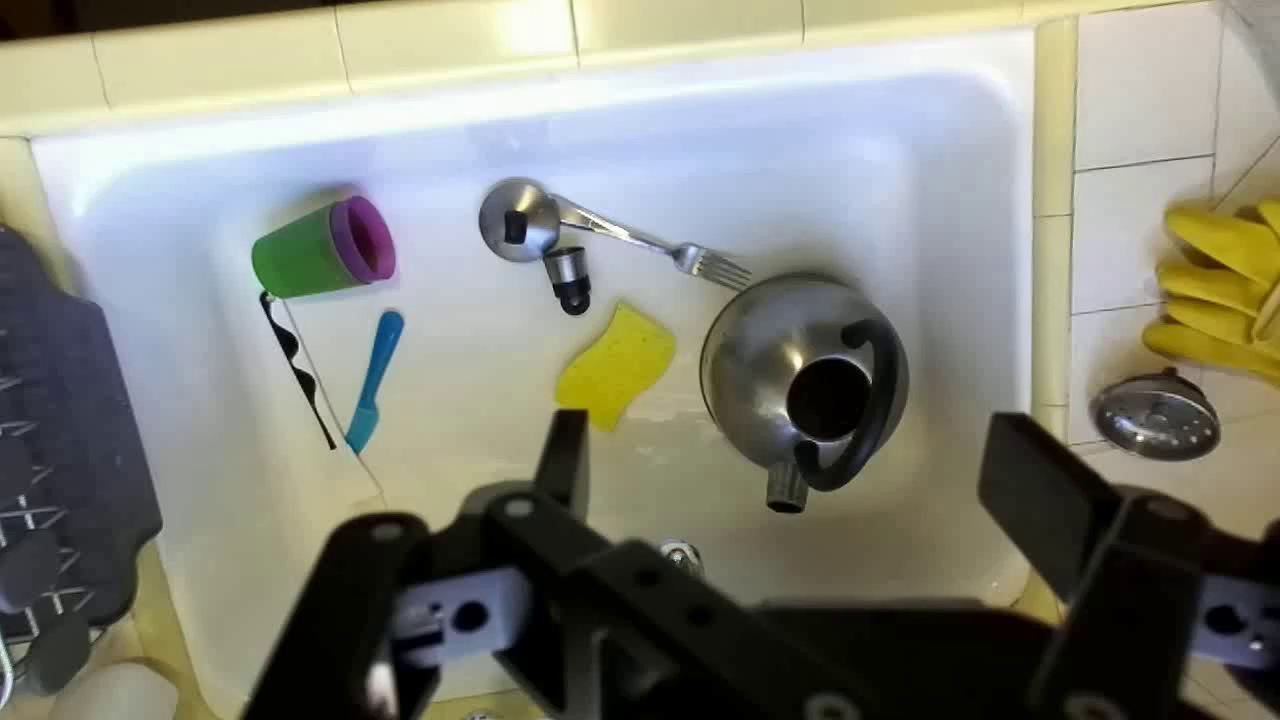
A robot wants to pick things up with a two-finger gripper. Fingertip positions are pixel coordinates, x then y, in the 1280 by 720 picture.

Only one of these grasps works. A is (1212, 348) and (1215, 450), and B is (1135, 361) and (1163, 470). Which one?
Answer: B

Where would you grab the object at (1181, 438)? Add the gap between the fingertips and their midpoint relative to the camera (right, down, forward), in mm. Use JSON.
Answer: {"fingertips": [[1151, 352], [1166, 474]], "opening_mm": 88, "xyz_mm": [330, 33, 472]}

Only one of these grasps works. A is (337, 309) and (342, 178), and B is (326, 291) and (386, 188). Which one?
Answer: A

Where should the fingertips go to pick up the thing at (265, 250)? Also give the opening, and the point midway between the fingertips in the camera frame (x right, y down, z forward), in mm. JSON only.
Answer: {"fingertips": [[292, 200], [358, 302]], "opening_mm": 74, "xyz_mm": [-206, -72, 475]}

